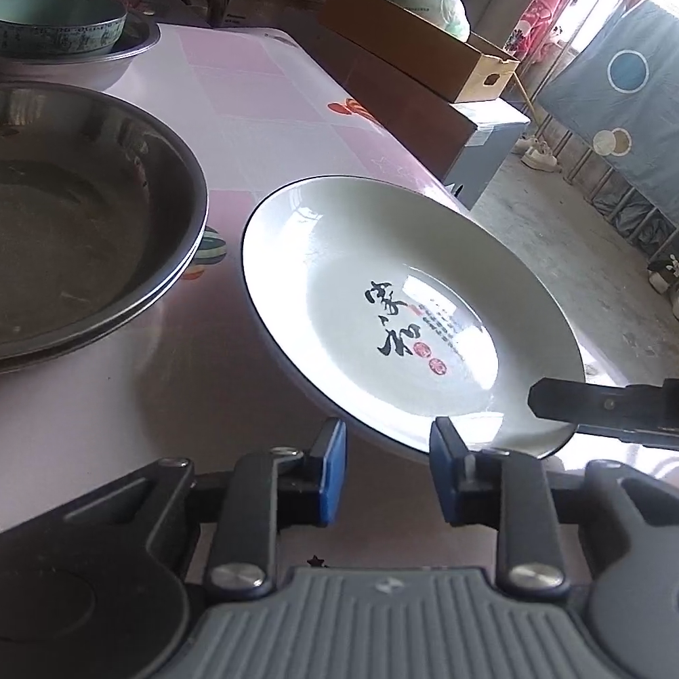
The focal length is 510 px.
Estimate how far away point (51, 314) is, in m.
0.170
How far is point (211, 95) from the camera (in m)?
0.360
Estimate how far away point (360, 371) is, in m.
0.212
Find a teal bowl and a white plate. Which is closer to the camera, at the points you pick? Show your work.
Teal bowl: at (42, 30), depth ≈ 21.9 cm
White plate: at (410, 318), depth ≈ 25.1 cm
Comparison: 21.9 < 25.1
Closer to the camera: teal bowl
